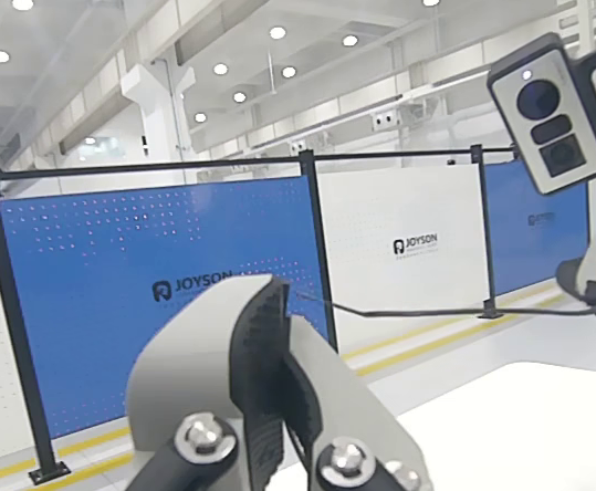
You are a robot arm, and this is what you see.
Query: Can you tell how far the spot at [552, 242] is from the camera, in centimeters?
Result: About 373.8 centimeters from the camera.
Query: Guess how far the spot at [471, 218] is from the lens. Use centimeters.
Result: Its depth is about 333.6 centimeters.
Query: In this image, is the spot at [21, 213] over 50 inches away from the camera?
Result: Yep.
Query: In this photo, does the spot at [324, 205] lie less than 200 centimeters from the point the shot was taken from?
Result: Nope.
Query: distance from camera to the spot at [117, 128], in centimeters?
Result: Approximately 631.9 centimeters.
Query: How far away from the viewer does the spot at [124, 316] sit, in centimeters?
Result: That's 209.4 centimeters.
